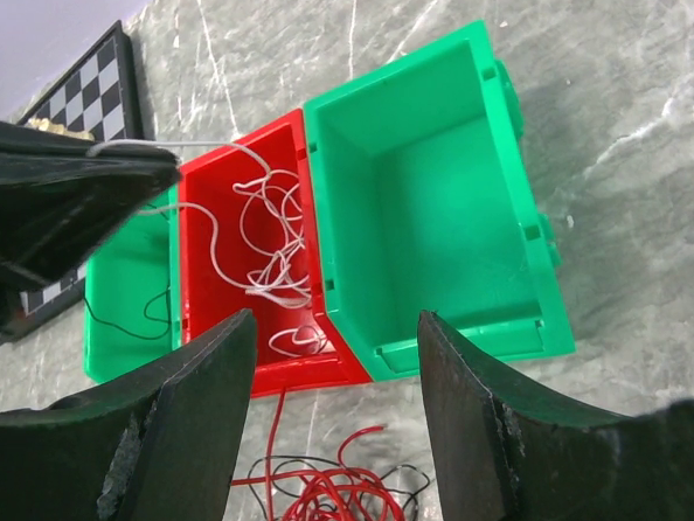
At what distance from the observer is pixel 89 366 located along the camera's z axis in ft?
1.22

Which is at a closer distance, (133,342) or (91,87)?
(133,342)

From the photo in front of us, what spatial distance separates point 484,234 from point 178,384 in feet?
0.82

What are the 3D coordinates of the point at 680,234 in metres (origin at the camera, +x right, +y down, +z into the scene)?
(0.183, -0.014, 0.247)

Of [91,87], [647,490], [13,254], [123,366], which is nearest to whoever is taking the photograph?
[647,490]

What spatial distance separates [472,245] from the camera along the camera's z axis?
0.996 ft

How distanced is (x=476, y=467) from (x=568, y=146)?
0.859 feet

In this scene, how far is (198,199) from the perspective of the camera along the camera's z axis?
353 mm

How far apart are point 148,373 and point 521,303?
239 millimetres

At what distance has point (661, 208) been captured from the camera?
254 millimetres

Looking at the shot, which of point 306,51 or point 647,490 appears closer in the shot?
point 647,490

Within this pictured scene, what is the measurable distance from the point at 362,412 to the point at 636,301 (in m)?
0.19

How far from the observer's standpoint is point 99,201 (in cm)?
21.1

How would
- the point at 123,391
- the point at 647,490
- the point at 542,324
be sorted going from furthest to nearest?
the point at 542,324
the point at 123,391
the point at 647,490

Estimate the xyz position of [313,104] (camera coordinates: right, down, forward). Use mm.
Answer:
(-21, -100, 294)

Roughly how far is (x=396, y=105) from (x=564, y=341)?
0.17 m

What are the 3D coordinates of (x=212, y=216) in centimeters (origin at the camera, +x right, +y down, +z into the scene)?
(-10.5, -3.4, 35.8)

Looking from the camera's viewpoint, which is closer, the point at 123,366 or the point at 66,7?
the point at 123,366

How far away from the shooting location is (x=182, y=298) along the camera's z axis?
32.6 cm

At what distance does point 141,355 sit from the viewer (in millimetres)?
412

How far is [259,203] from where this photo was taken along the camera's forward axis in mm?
391

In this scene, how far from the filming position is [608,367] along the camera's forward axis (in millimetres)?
253

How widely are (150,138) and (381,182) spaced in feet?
1.03
